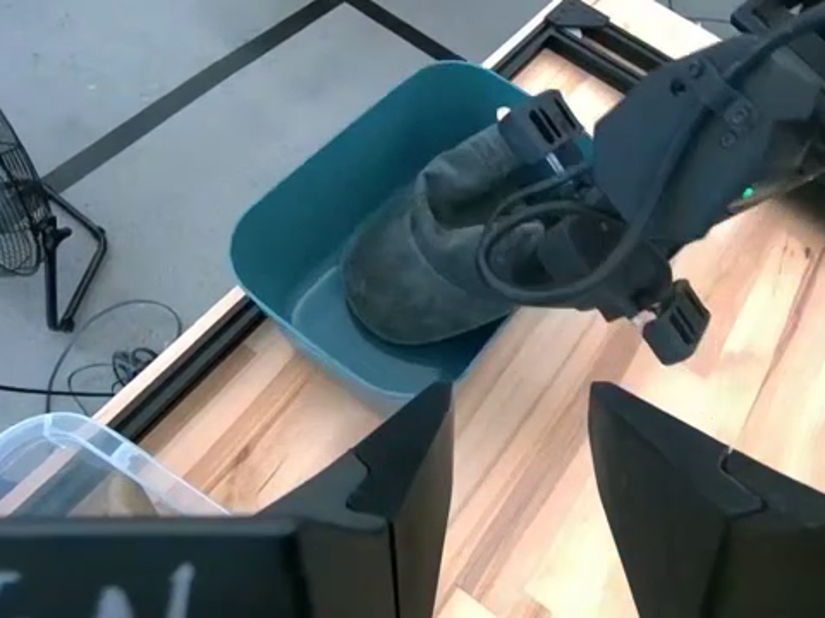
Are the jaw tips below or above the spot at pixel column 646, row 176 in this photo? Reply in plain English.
In the photo, the jaw tips are below the spot at pixel column 646, row 176.
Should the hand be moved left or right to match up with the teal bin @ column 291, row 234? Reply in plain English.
To bring the tool in line with the teal bin @ column 291, row 234, nudge it left.
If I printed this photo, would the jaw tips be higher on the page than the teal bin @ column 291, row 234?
No.
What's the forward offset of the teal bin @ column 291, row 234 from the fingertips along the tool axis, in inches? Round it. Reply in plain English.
Along the tool axis, the teal bin @ column 291, row 234 sits beyond the tool tip by 13in.
